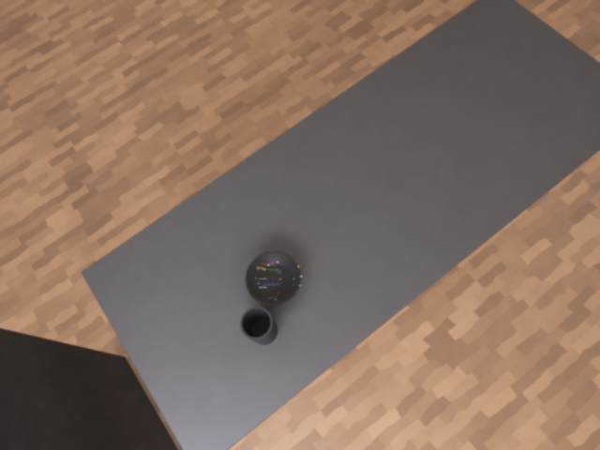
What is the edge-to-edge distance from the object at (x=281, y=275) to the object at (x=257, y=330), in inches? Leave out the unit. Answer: 0.7
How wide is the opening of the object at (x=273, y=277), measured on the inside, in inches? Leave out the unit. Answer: 4.9
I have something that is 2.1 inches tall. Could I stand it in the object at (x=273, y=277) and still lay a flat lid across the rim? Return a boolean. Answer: False
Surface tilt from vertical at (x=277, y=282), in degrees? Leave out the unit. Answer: 90
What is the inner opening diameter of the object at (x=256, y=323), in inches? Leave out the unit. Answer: 2.3
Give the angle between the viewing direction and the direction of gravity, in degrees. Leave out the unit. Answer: 22
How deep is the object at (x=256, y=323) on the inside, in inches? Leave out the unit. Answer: 3.9
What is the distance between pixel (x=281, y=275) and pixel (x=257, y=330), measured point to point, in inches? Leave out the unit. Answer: 5.4
